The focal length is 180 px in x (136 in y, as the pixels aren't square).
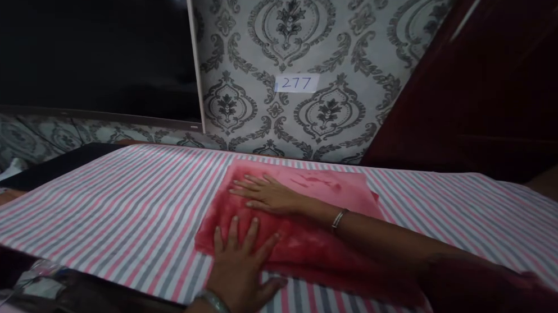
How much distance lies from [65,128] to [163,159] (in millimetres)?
691

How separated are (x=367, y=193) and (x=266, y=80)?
492 mm

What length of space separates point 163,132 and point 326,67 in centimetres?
69.8

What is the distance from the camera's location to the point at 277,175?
516 mm

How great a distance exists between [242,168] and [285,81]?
1.255 feet

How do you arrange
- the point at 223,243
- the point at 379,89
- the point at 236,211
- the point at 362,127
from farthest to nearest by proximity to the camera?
the point at 362,127 → the point at 379,89 → the point at 236,211 → the point at 223,243

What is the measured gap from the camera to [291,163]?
678 millimetres

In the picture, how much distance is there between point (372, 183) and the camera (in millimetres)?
646

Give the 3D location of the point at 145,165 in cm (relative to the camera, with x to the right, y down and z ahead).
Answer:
(-46.3, 4.4, 55.7)

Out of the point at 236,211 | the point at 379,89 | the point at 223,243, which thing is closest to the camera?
the point at 223,243

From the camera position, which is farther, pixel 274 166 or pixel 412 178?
pixel 412 178

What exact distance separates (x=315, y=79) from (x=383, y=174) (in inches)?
18.28

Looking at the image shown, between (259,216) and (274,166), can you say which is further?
(274,166)

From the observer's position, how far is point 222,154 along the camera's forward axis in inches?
26.38

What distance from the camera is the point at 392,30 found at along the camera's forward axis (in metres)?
0.475

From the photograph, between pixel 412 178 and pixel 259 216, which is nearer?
pixel 259 216

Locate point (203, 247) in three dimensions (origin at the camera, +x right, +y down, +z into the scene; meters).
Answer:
(-0.146, 0.228, 0.351)

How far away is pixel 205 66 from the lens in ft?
1.673

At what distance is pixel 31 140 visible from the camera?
2.600ft

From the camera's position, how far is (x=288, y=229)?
38.7cm

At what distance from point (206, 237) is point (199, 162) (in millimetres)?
333

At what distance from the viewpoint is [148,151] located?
2.046ft

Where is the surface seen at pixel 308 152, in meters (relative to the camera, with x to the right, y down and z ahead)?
(0.113, -0.022, 0.773)
